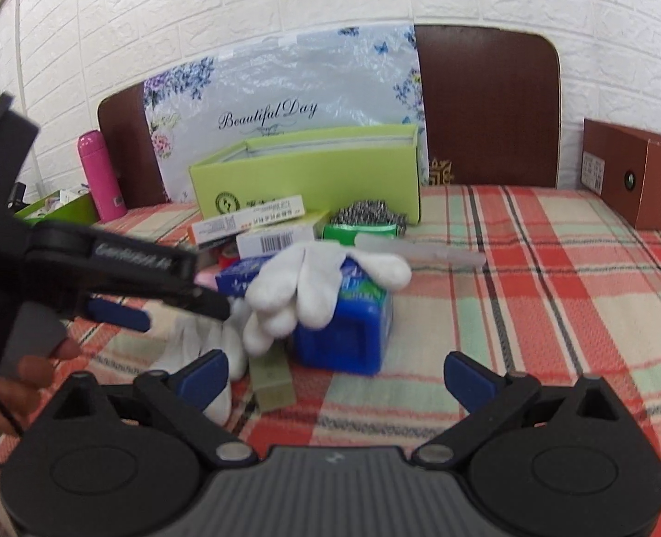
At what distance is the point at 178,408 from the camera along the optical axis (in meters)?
0.069

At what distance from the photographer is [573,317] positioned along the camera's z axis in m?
0.215

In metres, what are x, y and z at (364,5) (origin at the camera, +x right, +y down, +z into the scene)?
(0.049, -0.392, 0.400)

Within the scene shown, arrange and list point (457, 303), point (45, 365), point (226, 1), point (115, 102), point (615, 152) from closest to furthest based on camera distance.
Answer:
1. point (45, 365)
2. point (457, 303)
3. point (615, 152)
4. point (226, 1)
5. point (115, 102)

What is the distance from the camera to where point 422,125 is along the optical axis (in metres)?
0.456

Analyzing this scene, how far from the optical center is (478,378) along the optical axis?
0.097 meters

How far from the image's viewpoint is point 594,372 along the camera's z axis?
167mm

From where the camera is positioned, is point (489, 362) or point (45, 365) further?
point (489, 362)

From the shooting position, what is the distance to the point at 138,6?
444mm

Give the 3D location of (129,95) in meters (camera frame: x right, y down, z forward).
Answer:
(-0.400, -0.343, 0.532)

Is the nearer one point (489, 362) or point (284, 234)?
point (489, 362)

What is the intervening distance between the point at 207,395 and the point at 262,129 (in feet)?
1.613

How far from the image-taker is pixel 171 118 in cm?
53.0

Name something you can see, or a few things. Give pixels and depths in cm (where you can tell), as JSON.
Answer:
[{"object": "brown box", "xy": [643, 173]}, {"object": "floral bag", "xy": [282, 108], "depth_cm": 48.9}, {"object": "small green tray", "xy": [56, 206]}, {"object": "open green box", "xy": [305, 178], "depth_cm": 36.9}, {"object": "blue pack", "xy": [346, 331], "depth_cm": 19.3}, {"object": "glove", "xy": [314, 285], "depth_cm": 16.5}]

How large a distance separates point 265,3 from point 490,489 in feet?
2.003

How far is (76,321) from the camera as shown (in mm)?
295

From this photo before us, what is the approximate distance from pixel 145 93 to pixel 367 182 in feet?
1.589

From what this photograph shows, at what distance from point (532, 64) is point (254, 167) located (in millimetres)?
415
